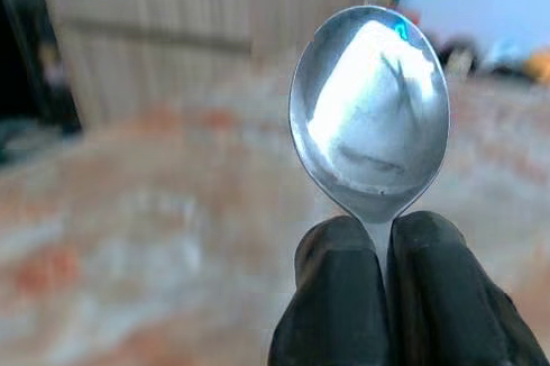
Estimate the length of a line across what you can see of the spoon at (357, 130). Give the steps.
Physical span ≈ 4.1 cm
Opposite edges: (289, 98), (437, 169)
Span in pixels = √((437 − 289)² + (169 − 98)²) = 164 px
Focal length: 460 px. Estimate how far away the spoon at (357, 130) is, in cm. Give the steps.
Depth = focal length × physical span / span in pixels = 460 × 4.1 / 164 = 11.5 cm
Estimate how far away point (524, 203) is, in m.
0.41
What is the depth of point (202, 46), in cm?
92.0
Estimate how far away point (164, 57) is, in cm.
97.6
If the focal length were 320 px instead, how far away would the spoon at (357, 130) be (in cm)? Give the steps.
Depth = focal length × physical span / span in pixels = 320 × 4.1 / 164 = 8.0 cm
